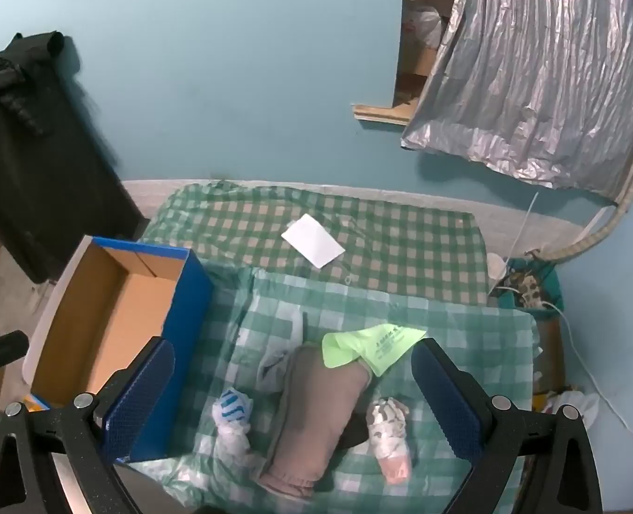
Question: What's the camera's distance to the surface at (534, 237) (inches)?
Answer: ~39.9 in

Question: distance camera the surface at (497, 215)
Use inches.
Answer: ~37.6 in

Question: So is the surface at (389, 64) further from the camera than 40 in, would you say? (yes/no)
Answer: no

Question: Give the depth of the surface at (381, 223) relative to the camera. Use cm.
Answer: ~95.6 cm

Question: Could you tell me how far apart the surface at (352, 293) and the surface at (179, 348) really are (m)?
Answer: ~0.281 m

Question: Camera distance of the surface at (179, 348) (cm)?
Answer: ~36.8 cm

